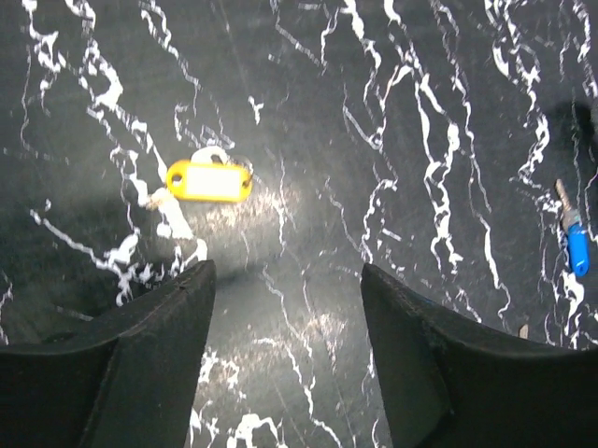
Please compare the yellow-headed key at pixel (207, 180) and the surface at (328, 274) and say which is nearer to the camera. The yellow-headed key at pixel (207, 180), by the look of it.
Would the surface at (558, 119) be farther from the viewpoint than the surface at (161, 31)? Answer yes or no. yes
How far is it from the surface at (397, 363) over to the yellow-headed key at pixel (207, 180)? Estimated: 14.7 cm.
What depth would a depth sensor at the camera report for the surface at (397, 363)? Estimated at 10.2 cm.
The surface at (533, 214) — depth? The camera is 31.9 cm from the surface at (533, 214).
